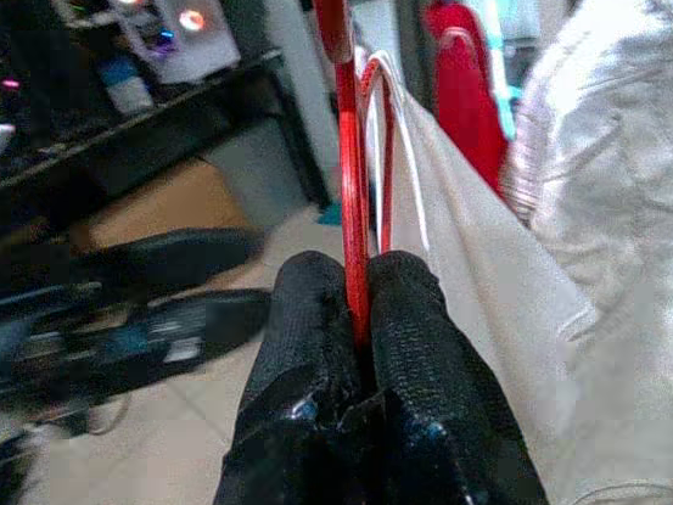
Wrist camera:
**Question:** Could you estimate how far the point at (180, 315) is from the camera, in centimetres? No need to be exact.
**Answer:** 17 cm.

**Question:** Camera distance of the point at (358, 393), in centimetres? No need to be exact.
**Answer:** 6 cm.

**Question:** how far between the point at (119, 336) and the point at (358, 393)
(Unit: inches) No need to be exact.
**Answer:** 6 in.

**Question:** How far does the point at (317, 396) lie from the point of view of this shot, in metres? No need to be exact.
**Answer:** 0.06 m.

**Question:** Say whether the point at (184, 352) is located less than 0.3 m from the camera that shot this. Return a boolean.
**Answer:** True

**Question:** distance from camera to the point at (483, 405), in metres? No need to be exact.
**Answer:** 0.06 m.

